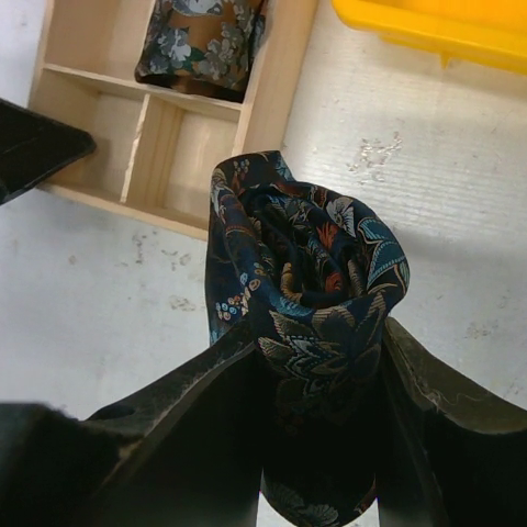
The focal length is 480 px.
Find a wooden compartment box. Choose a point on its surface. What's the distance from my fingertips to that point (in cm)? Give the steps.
Where the fingertips would meet: pixel (318, 321), depth ~ 14.9 cm
Wooden compartment box: pixel (165, 132), depth ~ 31.7 cm
Forward = object depth - fingertip depth = 31.7 - 14.9 = 16.8 cm
Right of the fingertips ~ -10.5 cm
Down from the fingertips ~ -10.5 cm
Total distance = sqrt(forward**2 + right**2 + down**2) = sqrt(16.8**2 + (-10.5)**2 + (-10.5)**2) = 22.4 cm
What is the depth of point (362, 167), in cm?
30.6
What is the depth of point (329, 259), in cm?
12.3
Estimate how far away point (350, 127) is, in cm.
30.7
